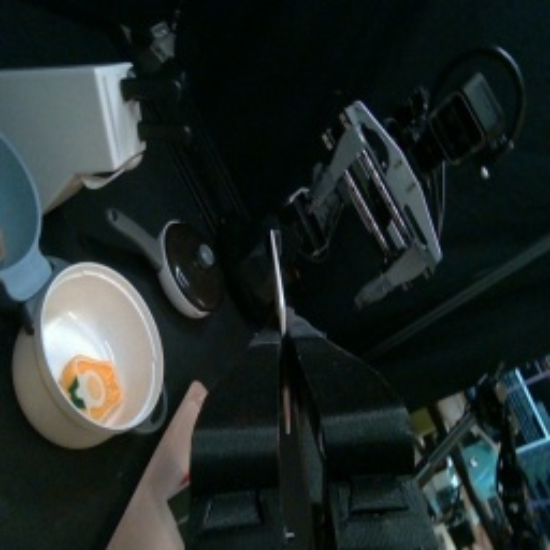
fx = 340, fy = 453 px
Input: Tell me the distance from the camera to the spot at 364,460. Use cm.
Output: 7.2
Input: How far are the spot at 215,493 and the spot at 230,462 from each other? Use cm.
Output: 0.6
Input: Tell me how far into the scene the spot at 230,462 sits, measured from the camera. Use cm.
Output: 7.0
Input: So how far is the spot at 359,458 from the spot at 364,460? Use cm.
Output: 0.1
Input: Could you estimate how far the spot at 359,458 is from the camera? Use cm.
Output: 7.2
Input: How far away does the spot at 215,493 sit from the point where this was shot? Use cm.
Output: 7.0
